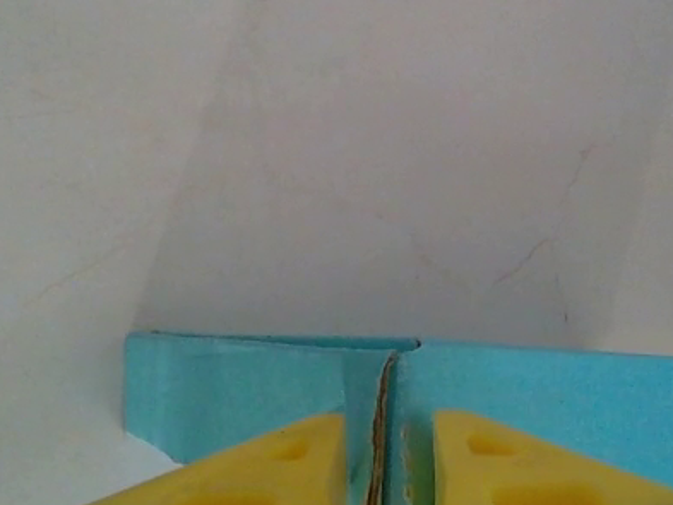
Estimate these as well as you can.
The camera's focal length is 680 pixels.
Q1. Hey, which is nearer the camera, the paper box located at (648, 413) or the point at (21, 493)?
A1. the paper box located at (648, 413)

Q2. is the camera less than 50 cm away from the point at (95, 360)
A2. yes

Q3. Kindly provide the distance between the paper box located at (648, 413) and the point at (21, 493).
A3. ~15.6 cm

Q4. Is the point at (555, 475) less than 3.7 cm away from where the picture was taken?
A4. no

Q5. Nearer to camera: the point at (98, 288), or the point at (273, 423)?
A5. the point at (273, 423)

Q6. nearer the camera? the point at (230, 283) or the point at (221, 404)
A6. the point at (221, 404)

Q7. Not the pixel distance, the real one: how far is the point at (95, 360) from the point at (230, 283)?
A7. ~4.5 cm

